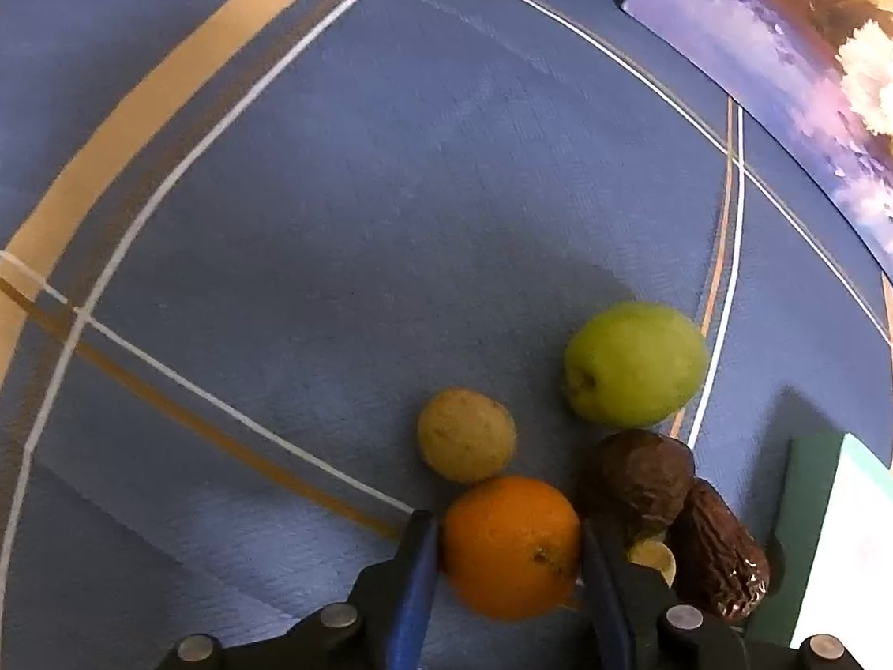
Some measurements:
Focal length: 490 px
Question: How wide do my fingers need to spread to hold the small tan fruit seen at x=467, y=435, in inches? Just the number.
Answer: 1.0

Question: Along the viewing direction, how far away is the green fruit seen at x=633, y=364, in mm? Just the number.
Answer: 132

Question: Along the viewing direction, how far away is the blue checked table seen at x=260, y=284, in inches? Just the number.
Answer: 4.7

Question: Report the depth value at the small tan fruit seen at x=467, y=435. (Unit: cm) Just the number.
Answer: 12.0

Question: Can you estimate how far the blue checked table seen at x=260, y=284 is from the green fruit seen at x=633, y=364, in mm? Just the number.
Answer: 107

